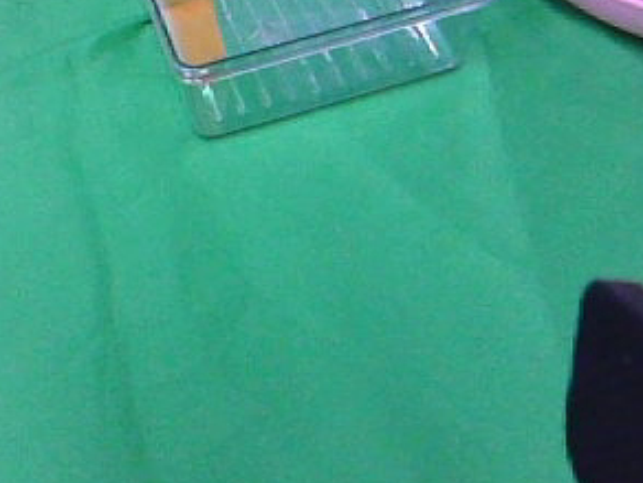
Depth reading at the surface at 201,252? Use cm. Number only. 42
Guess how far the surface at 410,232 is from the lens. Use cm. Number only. 42
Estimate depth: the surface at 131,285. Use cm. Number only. 41
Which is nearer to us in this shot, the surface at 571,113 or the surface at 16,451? surface at 16,451
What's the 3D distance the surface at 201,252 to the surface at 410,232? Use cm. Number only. 8
